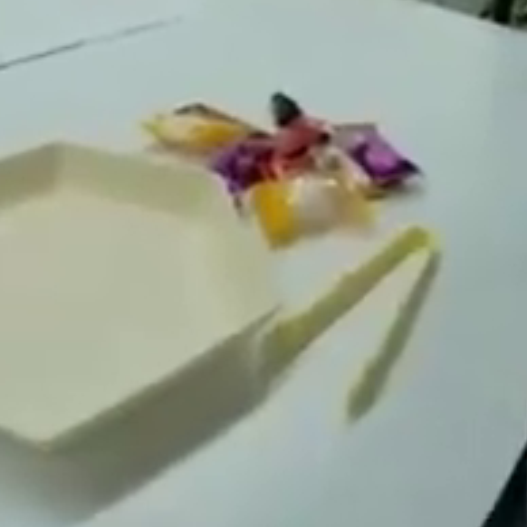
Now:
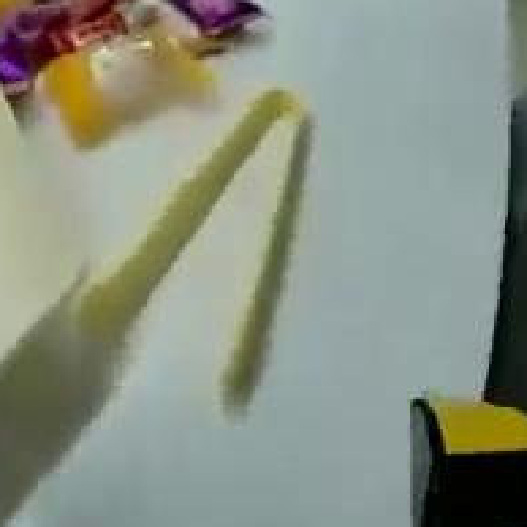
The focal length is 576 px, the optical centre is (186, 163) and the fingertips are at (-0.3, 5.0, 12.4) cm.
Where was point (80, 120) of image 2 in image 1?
[275, 227]
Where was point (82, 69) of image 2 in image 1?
[281, 192]
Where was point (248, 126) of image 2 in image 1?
[393, 250]
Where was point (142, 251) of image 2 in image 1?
[312, 311]
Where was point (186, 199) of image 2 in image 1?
[344, 287]
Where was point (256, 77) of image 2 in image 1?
[405, 218]
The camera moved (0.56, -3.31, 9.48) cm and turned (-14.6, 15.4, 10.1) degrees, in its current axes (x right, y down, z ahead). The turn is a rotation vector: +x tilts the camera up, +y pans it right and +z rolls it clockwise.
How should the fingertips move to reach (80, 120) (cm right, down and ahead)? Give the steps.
Match in image 1: (275, 227)
Lens distortion: small
With the camera's turn undone = (275, 227) rotated by (14.6, -15.4, -10.1) degrees = (116, 76)
Disparity in y = 76 - 120 = -44 px
Pixels from centre = 76 - 163 = -87 px
Depth = (focal length · move down - pixels from centre · move ahead) / disparity = (576 · (-3.31) - (-87) · 9.48) / (-44) = (-1906.56 - (-824.76)) / (-44) = -1081.8 / (-44) = 24.6 cm
Right of the camera = (x - centre x) · depth / focal length = (80 - 186) · 24.6 / 576 = -4.5 cm
Down from the camera = (y - centre y) · depth / focal length = (120 - 163) · 24.6 / 576 = -1.8 cm
Offset = (right, down, depth) - fingertips = (-4.5, -1.8, 24.6) - (-0.3, 5.0, 12.4) = (-4.2, -6.8, 12.2) cm
Between the fingers? no
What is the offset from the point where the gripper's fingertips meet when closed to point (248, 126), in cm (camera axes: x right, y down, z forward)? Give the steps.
Match in image 1: (393, 250)
Lens distortion: too large to triangulate
Depth by eye ≈ 24.6 cm
Right of the camera = (x - centre x) · depth / focal length = (248 - 186) · 24.6 / 576 = 2.6 cm
Down from the camera = (y - centre y) · depth / focal length = (126 - 163) · 24.6 / 576 = -1.6 cm
Offset = (right, down, depth) - fingertips = (2.6, -1.6, 24.6) - (-0.3, 5.0, 12.4) = (2.9, -6.6, 12.2) cm
Between the fingers? no
